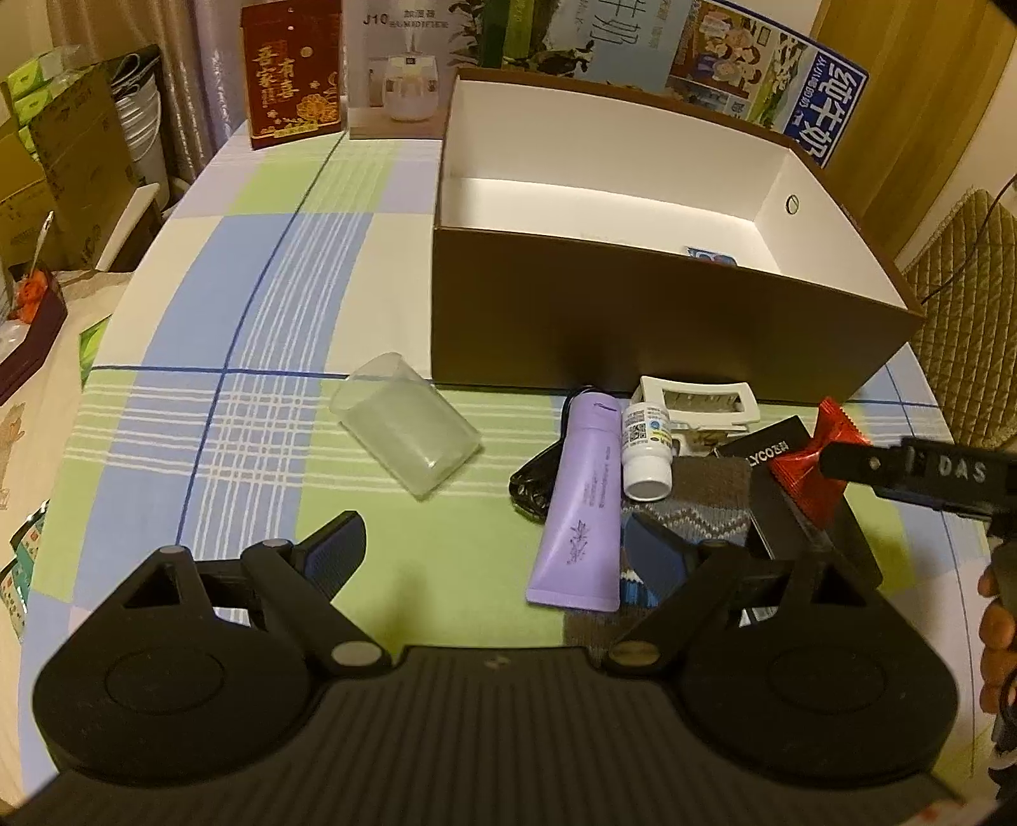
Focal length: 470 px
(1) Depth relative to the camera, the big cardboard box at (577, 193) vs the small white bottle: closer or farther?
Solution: farther
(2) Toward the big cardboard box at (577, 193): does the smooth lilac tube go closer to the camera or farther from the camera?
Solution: farther
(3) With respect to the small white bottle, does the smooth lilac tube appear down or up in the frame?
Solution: down
